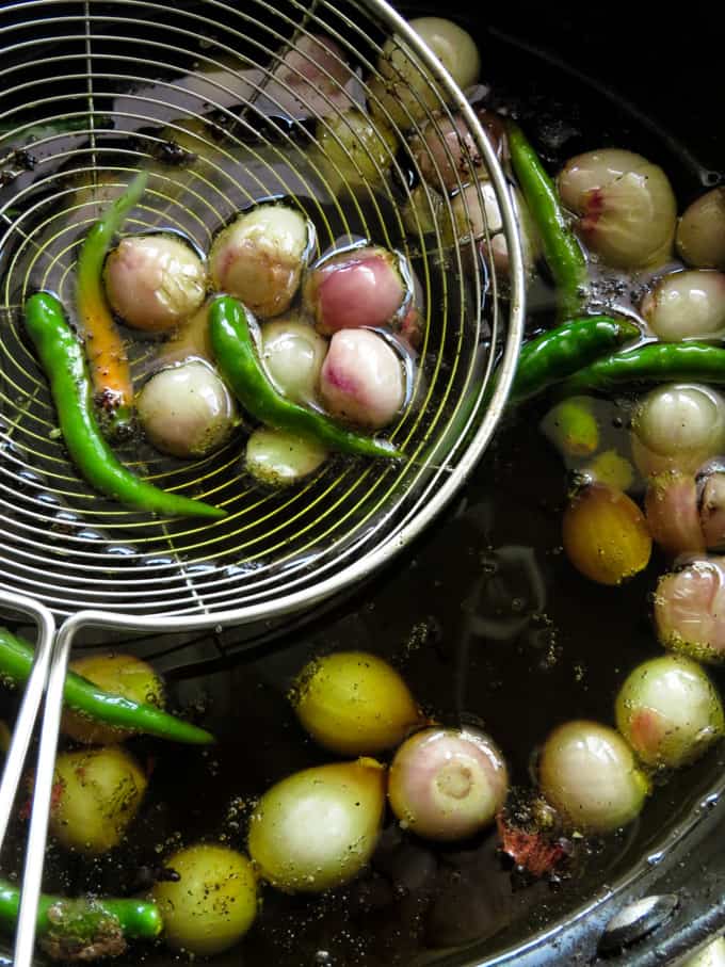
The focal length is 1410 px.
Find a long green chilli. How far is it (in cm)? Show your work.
Position in the image: (101, 317)
Edge pixels: (108, 434), (129, 184)
Size in the image = sqrt((129 - 108)^2 + (434 - 184)^2) = 251 px
Physical size: about 5.4 cm
Depth = focal length * physical size / size in the image = 1410 * 5.4 / 251 = 30.3 cm
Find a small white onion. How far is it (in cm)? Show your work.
Position in the image: (319, 825)
Edge pixels: (261, 874), (384, 769)
Size in the image = sqrt((384 - 261)^2 + (874 - 769)^2) = 162 px
Physical size: about 3.2 cm
Depth = focal length * physical size / size in the image = 1410 * 3.2 / 162 = 27.9 cm
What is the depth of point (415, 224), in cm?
31.8
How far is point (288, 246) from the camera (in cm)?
30.2
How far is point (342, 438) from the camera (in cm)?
29.6
